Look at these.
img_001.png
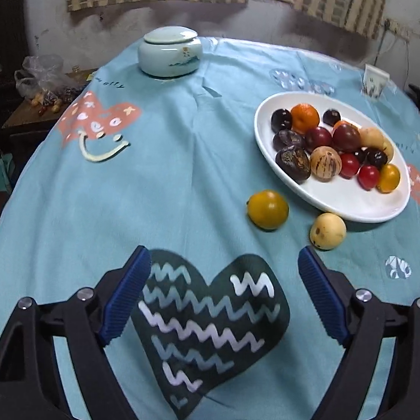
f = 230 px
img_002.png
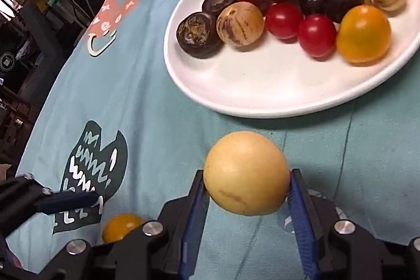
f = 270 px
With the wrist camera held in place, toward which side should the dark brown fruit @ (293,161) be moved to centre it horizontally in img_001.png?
Left
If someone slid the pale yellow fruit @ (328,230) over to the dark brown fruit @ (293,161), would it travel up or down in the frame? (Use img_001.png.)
Up
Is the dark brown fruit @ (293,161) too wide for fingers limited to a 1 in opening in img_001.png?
Yes
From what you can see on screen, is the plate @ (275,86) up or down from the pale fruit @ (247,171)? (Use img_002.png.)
Up
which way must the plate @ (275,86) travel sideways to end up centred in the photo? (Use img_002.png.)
Left
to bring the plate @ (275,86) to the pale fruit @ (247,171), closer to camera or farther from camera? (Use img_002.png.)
Closer
